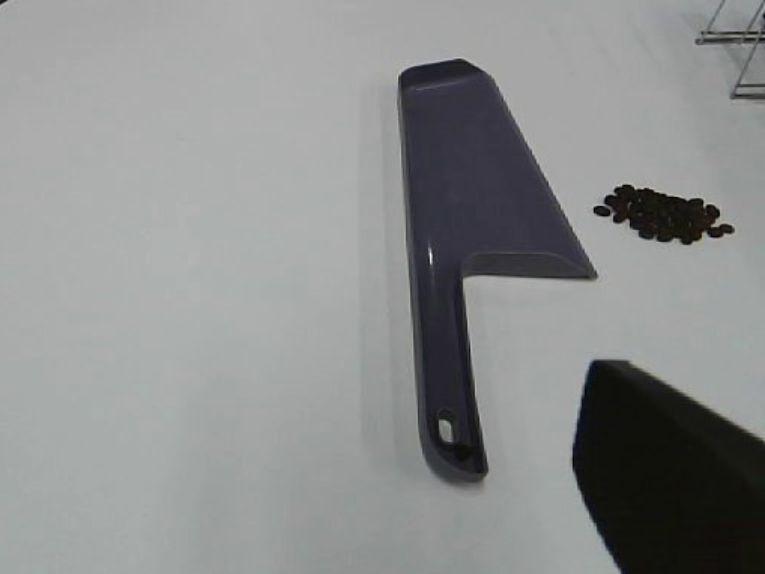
**How far does the hand need to go straight ahead to be even with the purple dustpan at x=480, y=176?**
0.380 m

**The purple dustpan - right of the hand or not?**
yep

